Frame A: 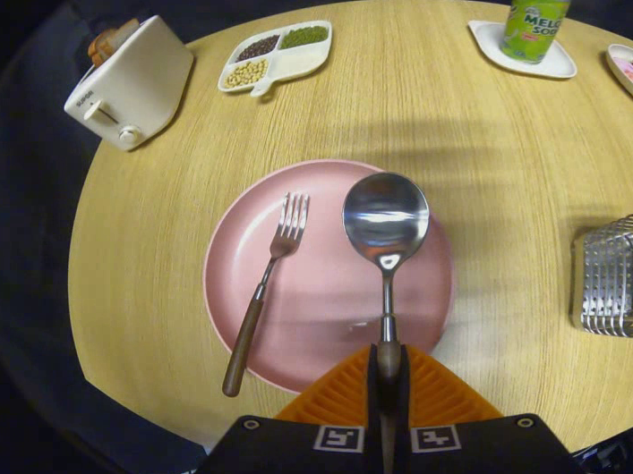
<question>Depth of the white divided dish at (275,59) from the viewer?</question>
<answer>Around 0.318 metres.</answer>
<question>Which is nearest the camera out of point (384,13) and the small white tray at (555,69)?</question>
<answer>The small white tray at (555,69) is nearer the lens.</answer>
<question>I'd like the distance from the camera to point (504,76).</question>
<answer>0.235 metres from the camera.</answer>
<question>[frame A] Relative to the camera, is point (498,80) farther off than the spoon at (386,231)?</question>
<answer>yep</answer>
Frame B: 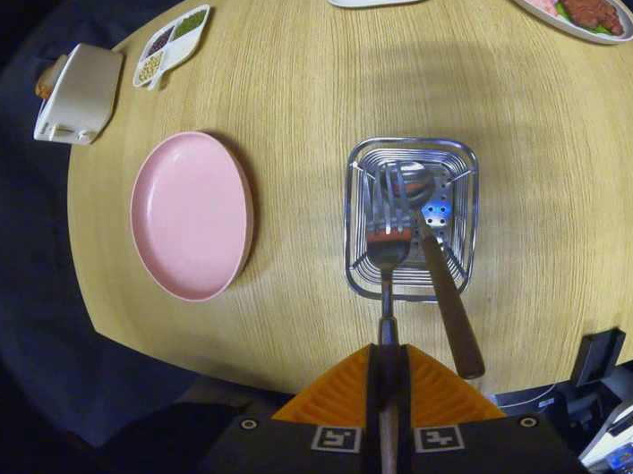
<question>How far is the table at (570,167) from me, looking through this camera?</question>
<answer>The depth is 0.188 metres.</answer>
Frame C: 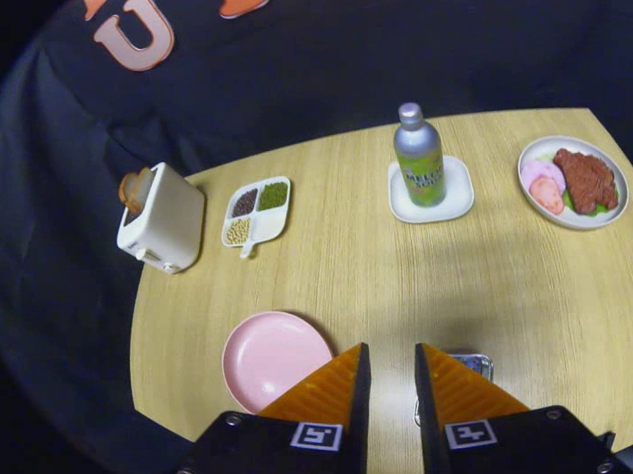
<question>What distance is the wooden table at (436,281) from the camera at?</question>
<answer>It's roughly 0.369 metres from the lens.</answer>
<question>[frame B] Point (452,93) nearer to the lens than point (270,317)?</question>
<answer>yep</answer>
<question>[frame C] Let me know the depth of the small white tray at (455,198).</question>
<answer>It's 0.414 metres away.</answer>
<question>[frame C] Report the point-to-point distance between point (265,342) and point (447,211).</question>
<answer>About 0.366 metres, straight-line.</answer>
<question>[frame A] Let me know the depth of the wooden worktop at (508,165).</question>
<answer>I'd say 0.212 metres.</answer>
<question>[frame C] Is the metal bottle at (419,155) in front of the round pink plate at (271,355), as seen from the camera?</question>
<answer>yep</answer>
